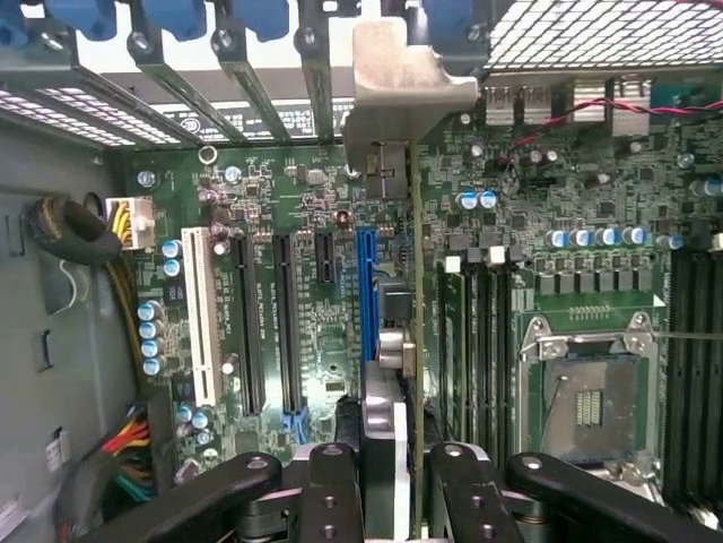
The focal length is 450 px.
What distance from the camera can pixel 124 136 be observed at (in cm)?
18.0

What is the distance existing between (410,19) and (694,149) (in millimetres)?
198

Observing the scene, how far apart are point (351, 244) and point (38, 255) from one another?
5.11 inches

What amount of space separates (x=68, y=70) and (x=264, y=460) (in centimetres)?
10.6

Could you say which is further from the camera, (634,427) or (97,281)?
(634,427)

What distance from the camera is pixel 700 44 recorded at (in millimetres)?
162

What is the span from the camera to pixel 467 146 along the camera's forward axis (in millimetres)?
220

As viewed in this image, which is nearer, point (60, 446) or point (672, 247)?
point (60, 446)

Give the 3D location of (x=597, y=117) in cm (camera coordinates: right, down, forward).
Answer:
(10.4, -7.0, 19.3)

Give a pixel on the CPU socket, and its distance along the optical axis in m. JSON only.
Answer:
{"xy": [589, 384], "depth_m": 0.234}

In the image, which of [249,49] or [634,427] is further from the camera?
[634,427]

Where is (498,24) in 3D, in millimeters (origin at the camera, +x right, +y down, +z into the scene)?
(43, -79, 138)

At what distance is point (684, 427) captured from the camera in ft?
0.79

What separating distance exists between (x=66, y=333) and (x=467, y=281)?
17.8cm

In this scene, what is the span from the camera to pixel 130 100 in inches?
5.44

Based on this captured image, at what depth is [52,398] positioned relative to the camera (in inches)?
6.54

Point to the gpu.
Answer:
(400, 339)

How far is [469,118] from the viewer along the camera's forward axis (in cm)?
20.8

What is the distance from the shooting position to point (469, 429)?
23.3 cm
